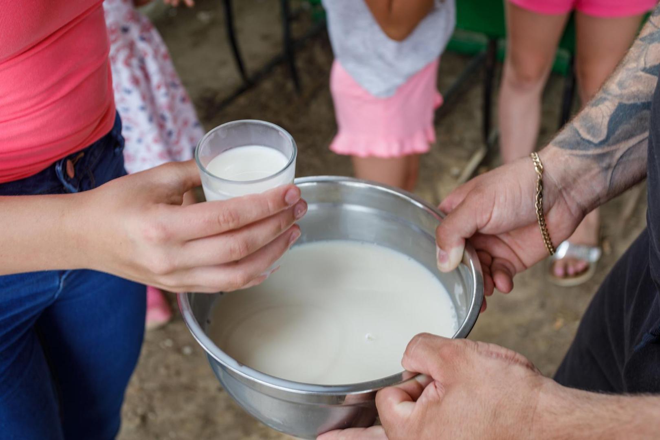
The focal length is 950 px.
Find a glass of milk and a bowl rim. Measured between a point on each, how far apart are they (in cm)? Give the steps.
Glass of milk: pixel (245, 159), depth ≈ 67.5 cm
Bowl rim: pixel (351, 386), depth ≈ 63.3 cm
Difference in the image plane ≈ 17.2 cm
Depth difference = 67.5 − 63.3 = 4.2 cm
Distance = √(difference in the image plane² + depth difference²) = √(17.2² + 4.2²) = 17.7 cm
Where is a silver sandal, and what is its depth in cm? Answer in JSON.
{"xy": [577, 255], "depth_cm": 121.1}
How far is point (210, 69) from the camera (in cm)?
164.3
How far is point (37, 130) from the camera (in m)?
0.681
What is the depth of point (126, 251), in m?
0.628
